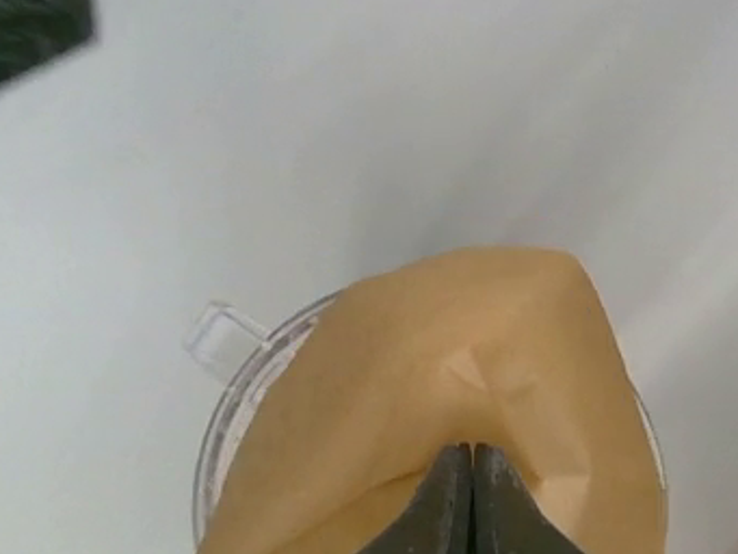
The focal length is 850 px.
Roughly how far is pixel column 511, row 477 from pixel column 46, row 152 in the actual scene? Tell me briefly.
It comes to 35.0 centimetres.
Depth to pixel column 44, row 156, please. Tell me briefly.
Estimated at 41.5 centimetres.
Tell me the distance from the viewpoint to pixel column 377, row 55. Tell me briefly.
Depth: 40.9 centimetres.
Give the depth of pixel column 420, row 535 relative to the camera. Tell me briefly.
Approximately 9.6 centimetres.
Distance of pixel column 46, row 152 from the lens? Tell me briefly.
Looks like 41.5 centimetres.
